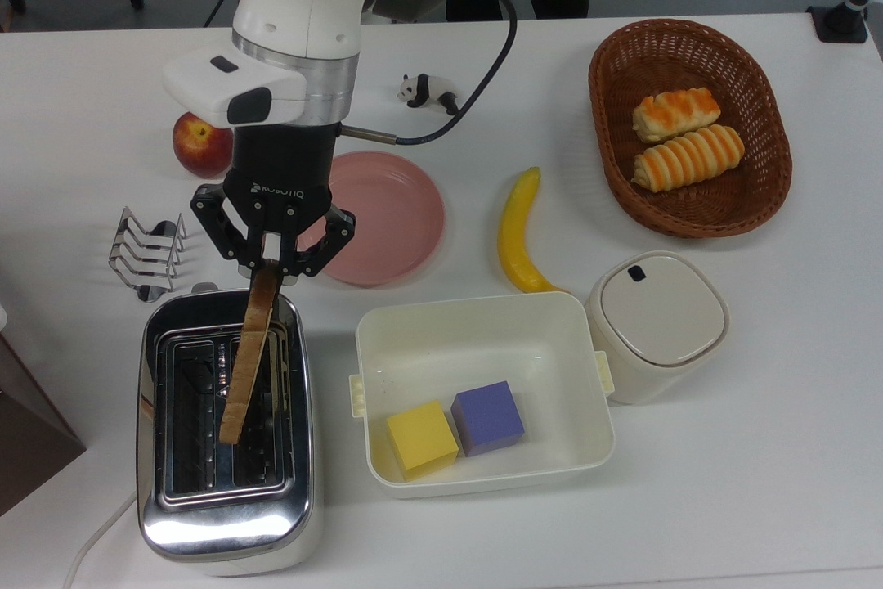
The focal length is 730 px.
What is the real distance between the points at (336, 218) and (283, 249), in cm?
4.9
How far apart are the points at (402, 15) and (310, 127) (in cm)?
12.5
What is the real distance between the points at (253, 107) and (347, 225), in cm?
14.0
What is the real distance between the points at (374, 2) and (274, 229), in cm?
19.0
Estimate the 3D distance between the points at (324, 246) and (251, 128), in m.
0.116
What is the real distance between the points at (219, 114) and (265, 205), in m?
0.119
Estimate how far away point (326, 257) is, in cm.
59.0
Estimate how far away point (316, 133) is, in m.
0.518
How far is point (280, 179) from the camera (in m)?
0.524
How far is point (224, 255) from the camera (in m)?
0.591
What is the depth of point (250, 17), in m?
0.467
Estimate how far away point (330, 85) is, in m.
0.488
